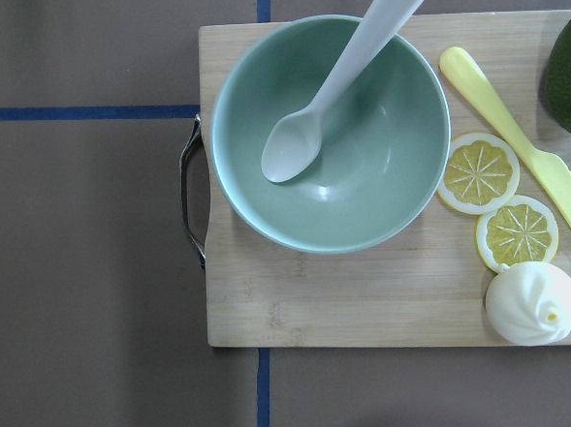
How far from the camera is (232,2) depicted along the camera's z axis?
13.36 inches

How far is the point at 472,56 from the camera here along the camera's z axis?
0.32 metres

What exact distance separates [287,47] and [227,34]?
0.258 ft

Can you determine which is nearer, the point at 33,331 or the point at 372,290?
the point at 372,290

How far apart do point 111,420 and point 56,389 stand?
5.2 cm

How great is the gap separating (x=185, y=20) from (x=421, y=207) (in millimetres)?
229

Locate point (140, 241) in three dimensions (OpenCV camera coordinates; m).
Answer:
(-0.115, 0.022, 0.353)

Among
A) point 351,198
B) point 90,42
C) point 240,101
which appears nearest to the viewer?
point 240,101

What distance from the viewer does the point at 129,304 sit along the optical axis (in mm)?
356

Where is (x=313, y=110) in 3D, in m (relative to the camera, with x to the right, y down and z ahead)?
(0.017, -0.063, 0.274)

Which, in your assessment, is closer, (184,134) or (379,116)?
(379,116)

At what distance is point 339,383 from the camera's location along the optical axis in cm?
35.1

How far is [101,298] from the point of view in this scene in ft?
1.17

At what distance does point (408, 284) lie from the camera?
0.33 metres

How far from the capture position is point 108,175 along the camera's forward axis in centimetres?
35.1

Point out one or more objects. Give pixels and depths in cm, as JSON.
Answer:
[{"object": "green bowl", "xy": [382, 172], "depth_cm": 29.3}, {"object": "wooden board", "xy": [305, 308], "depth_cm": 33.4}]

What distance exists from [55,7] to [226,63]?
0.15 metres

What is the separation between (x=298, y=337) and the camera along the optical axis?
335mm
